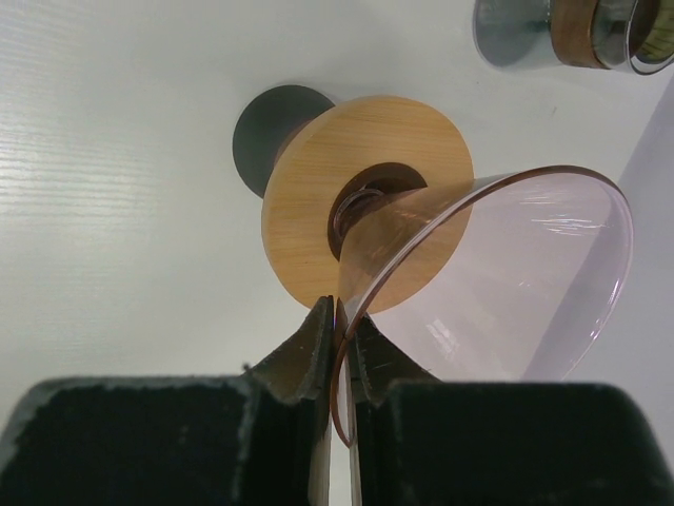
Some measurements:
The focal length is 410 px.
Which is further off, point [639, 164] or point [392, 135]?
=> point [639, 164]
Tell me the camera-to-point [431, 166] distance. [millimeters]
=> 214
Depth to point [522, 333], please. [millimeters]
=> 208
